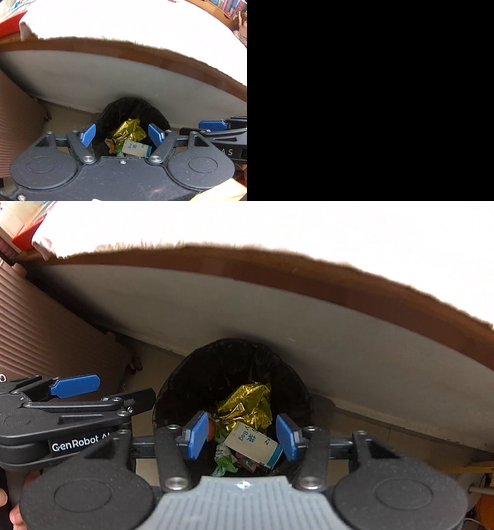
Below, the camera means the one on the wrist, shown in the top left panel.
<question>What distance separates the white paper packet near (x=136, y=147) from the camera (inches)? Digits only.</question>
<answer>17.6</answer>
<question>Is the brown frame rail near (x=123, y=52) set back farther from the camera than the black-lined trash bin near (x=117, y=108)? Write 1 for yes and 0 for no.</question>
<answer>0</answer>
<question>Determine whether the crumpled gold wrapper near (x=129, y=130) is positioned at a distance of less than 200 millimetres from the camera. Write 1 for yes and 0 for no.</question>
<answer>0</answer>
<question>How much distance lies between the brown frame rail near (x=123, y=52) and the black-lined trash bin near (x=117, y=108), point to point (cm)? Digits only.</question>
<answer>24.2</answer>
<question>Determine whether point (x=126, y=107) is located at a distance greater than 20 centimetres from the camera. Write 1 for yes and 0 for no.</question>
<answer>1</answer>
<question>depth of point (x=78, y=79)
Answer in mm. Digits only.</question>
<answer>374</answer>
